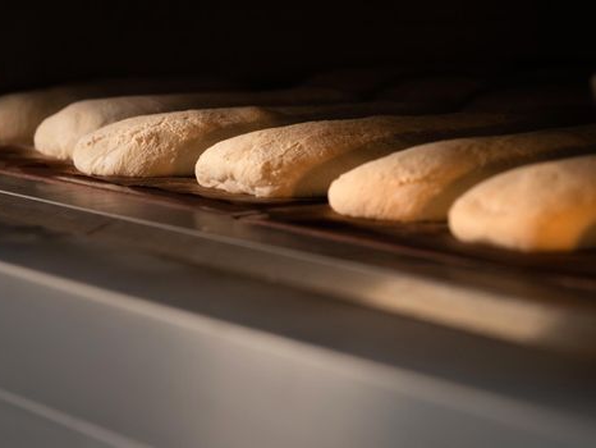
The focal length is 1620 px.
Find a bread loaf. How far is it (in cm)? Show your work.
Pixel: (331, 150)
Edges: (196, 173), (541, 119)
Apparent size = √((541 − 196)² + (173 − 119)²) = 349 px
Physical size ≈ 28.0 cm
Distance = focal length × physical size / apparent size = 1620 × 28.0 / 349 = 130.0 cm
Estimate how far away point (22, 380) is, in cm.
113.8
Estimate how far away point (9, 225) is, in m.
1.24
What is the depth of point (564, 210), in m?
1.08
